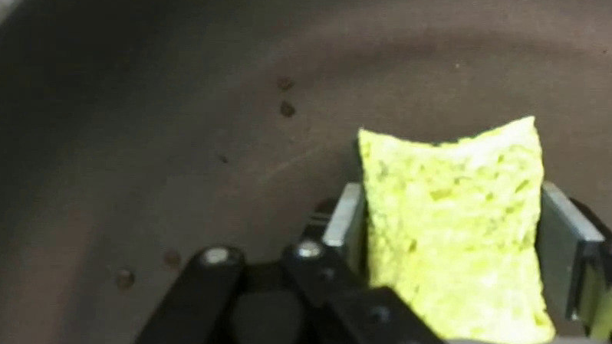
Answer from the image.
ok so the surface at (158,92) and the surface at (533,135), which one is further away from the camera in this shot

surface at (158,92)

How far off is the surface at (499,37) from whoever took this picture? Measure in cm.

17.2

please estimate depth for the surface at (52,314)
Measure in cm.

16.4

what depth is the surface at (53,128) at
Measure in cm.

15.9

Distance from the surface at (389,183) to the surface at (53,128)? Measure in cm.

9.3

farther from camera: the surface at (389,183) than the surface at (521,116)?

No

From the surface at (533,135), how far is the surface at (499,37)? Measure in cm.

4.4

